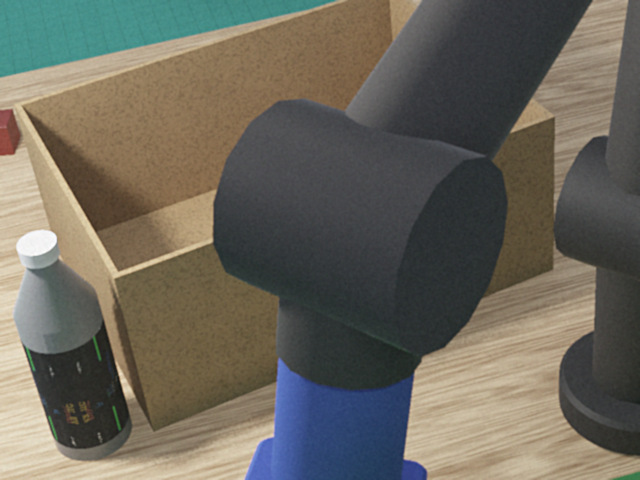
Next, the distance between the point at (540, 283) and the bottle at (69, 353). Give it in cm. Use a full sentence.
distance from the point at (540, 283) to the bottle at (69, 353) is roughly 44.5 cm
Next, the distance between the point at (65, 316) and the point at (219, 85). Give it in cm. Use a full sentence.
distance from the point at (65, 316) to the point at (219, 85) is roughly 38.4 cm
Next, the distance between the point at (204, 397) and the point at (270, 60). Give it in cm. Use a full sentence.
distance from the point at (204, 397) to the point at (270, 60) is roughly 37.9 cm
